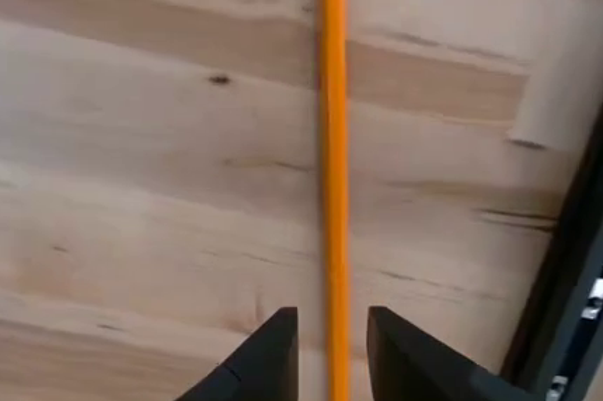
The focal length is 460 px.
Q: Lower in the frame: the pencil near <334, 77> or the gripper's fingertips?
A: The gripper's fingertips.
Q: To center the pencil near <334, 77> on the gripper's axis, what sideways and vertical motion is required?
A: Right 0.3 cm, then up 5.5 cm.
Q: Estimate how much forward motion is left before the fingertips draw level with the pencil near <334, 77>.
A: 6.4 cm.
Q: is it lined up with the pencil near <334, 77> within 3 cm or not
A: No.
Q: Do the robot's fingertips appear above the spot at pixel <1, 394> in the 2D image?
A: Yes.
